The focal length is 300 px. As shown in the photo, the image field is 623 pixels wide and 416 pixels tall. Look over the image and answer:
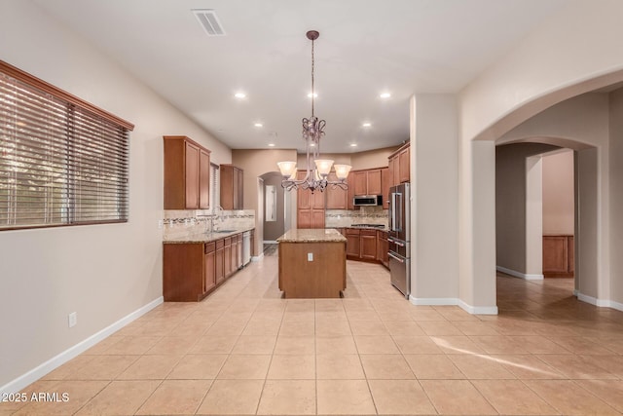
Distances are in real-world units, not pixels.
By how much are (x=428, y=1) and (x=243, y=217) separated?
6285 mm

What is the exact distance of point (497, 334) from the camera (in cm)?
324

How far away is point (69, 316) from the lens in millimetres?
2736

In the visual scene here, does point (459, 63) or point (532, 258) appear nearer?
point (459, 63)

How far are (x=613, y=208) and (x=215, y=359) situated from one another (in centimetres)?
547

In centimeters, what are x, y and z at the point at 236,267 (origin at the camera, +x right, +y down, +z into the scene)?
(-156, 123, 623)

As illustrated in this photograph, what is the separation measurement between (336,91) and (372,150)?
4.28 metres

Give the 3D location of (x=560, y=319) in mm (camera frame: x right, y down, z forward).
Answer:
(3056, 1364, 3695)

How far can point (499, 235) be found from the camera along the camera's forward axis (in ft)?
21.0

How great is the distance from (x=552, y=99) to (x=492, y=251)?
6.46 ft

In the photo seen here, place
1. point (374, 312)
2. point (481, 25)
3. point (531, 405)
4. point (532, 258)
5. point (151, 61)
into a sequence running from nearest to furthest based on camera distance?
point (531, 405)
point (481, 25)
point (151, 61)
point (374, 312)
point (532, 258)

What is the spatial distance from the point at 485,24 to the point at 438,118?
163 centimetres

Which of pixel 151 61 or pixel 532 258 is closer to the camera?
pixel 151 61

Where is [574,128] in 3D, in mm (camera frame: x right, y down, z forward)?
(3704, -1123, 4230)

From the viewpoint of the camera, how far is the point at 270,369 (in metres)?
2.54

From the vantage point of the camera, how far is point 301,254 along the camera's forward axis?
15.2 ft

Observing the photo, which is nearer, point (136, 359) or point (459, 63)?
point (136, 359)

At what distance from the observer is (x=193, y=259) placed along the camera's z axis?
14.6 ft

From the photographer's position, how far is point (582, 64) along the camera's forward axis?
88.7 inches

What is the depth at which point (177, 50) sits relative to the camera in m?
3.12

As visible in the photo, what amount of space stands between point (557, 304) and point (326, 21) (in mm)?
4784

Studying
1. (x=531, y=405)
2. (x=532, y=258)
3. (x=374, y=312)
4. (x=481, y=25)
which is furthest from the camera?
(x=532, y=258)

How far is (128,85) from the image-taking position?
3633mm
